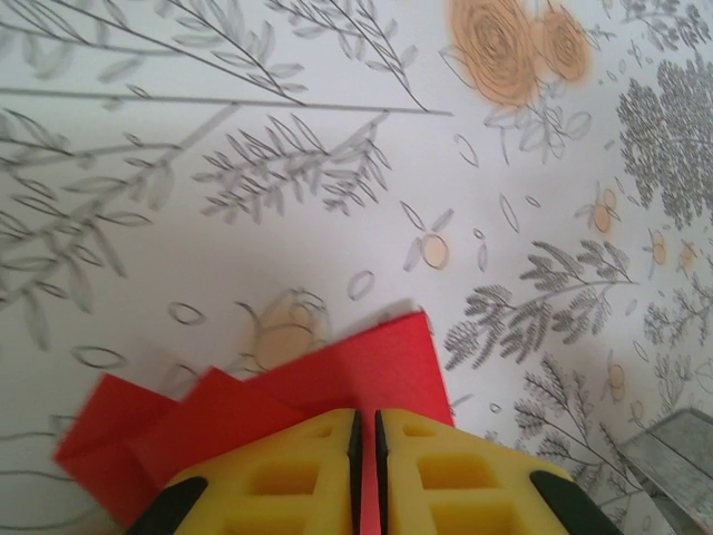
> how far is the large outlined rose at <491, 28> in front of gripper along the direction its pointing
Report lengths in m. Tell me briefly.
Approx. 0.092 m.
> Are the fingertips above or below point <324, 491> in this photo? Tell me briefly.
The fingertips appear above point <324, 491> in the photo.
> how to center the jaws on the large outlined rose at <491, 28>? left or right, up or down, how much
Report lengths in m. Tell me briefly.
It needs 0.041 m right and 0.081 m up.
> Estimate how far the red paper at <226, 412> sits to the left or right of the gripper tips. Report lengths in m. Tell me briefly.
About 0.027 m left.
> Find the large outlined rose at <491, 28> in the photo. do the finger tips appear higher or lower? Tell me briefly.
In the photo, the finger tips appear lower than the large outlined rose at <491, 28>.
